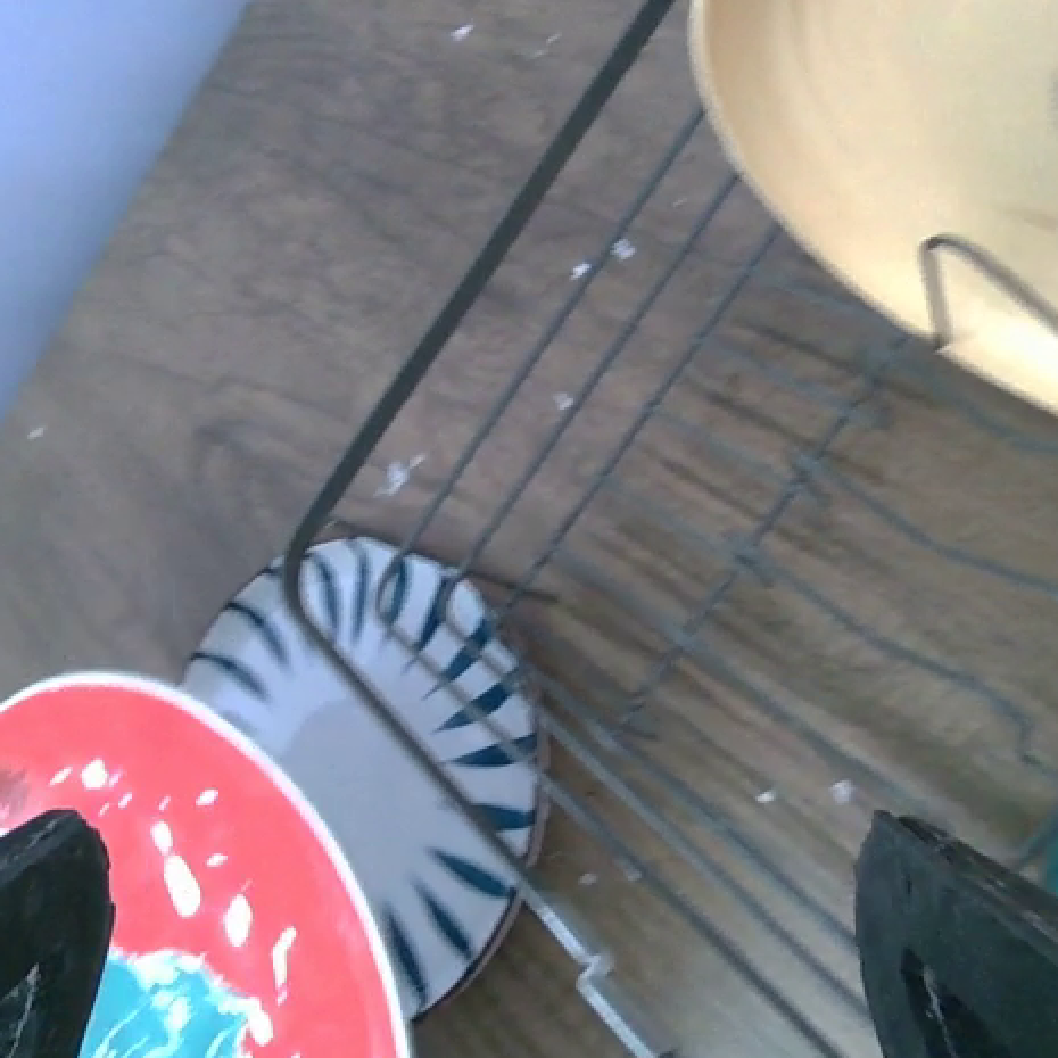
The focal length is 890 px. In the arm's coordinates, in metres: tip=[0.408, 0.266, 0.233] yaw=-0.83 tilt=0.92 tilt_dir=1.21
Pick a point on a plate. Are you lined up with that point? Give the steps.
Plate: at (440, 893)
Spot straight below the gripper: (842, 870)
Offset right in the image: about -0.141 m
Offset up in the image: about -0.008 m
Image right, in the arm's axes = (cos(yaw), sin(yaw)) = (cos(-0.83), sin(-0.83)) = (0.675, -0.738)
Image up, in the arm's axes = (-sin(yaw), cos(yaw)) = (0.738, 0.675)
Move = offset right * image right + offset up * image up = -0.141 * (0.675, -0.738) + (-0.008) * (0.738, 0.675) = (-0.101, 0.099) m
Target = tip + move = (0.408, 0.266) + (-0.101, 0.099) = (0.307, 0.365) m
Length of the move = sqrt((-0.101)^2 + 0.099^2) = 0.141 m
Lined up (within 0.02 m)? 0.141 >= 0.02, so no
